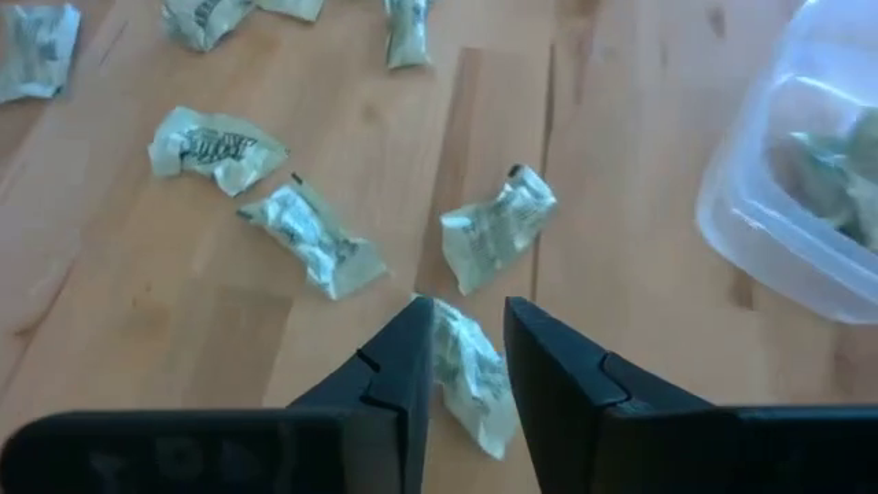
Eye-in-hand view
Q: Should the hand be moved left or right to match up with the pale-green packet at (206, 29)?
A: left
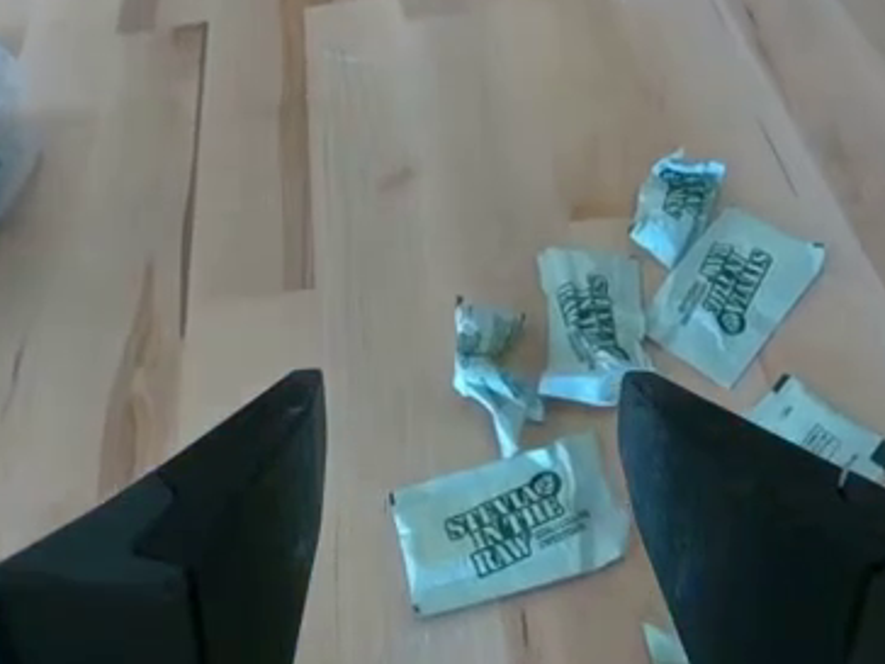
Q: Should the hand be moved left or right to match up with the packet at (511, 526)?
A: right
